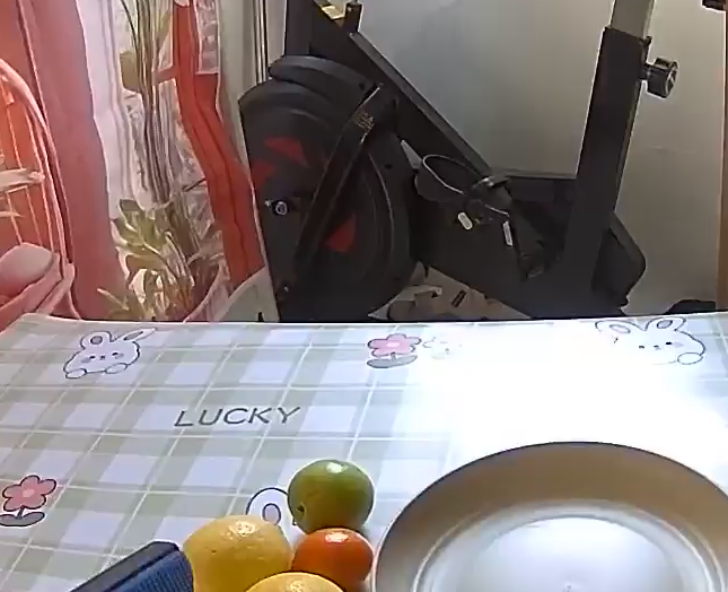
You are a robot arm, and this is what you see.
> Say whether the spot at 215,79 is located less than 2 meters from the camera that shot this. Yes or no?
Yes
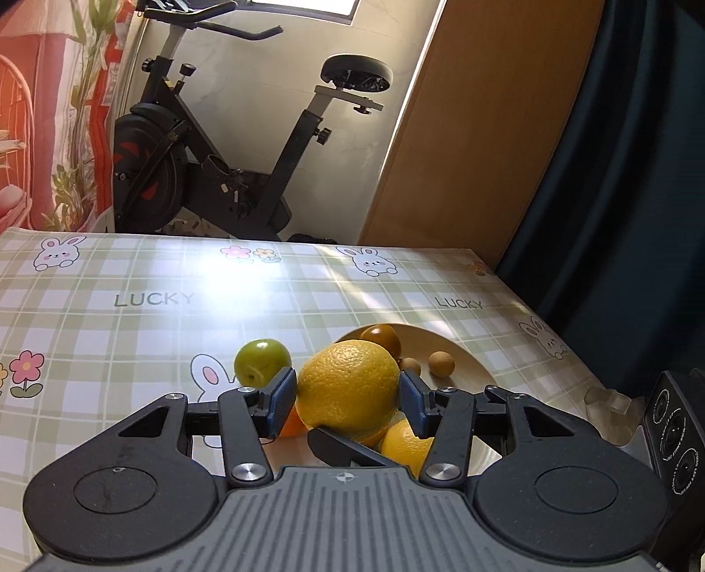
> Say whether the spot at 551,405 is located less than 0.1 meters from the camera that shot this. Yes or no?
No
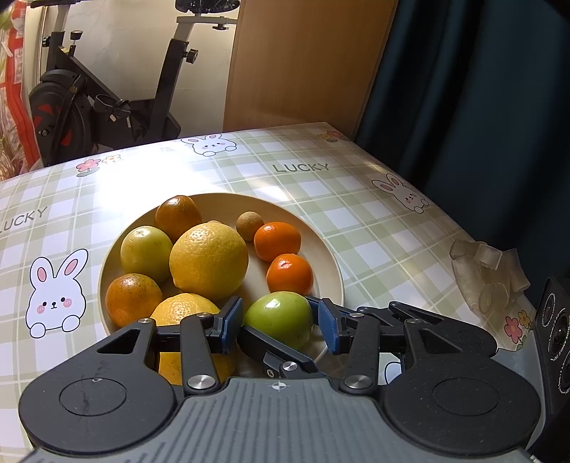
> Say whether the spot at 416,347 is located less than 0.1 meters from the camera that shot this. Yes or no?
Yes
